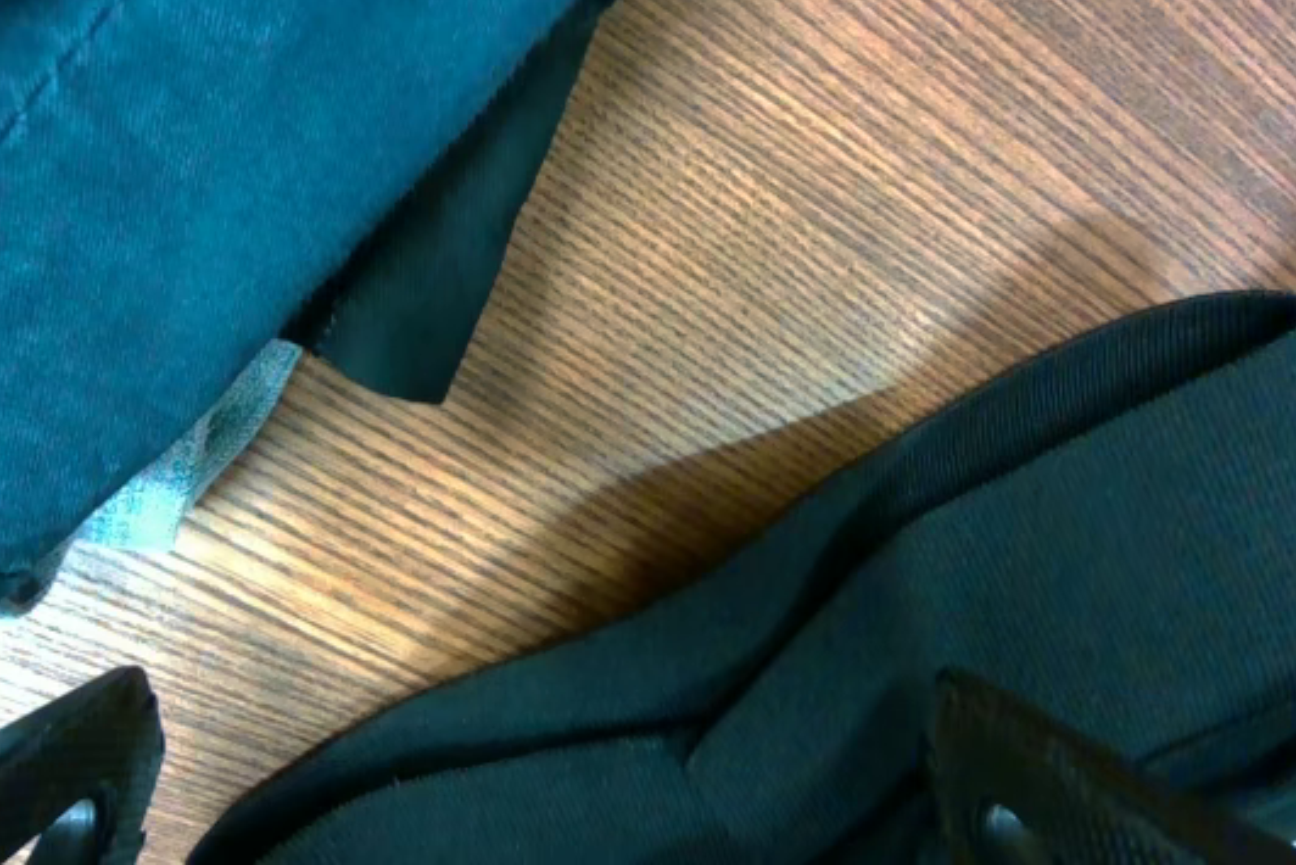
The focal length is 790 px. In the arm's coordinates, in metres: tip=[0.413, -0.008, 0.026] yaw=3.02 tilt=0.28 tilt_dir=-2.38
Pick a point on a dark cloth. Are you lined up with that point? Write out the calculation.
Dark cloth: at (1063, 547)
Spot straight below the gripper: (501, 578)
Offset right in the picture ≈ 0.093 m
Offset up in the picture ≈ 0.005 m
Picture right, in the arm's axes = (cos(yaw), sin(yaw)) = (cos(3.02), sin(3.02)) = (-0.993, 0.121)
Picture up, in the arm's axes = (-sin(yaw), cos(yaw)) = (-0.121, -0.993)
Move = offset right · picture right + offset up · picture up = 0.093 · (-0.993, 0.121) + 0.005 · (-0.121, -0.993) = (-0.093, 0.006) m
Goal = tip + move = (0.413, -0.008) + (-0.093, 0.006) = (0.320, -0.002) m
Length of the move = √((-0.093)² + 0.006²) = 0.093 m
Lined up (within 0.02 m)? 0.093 ≥ 0.02, so no
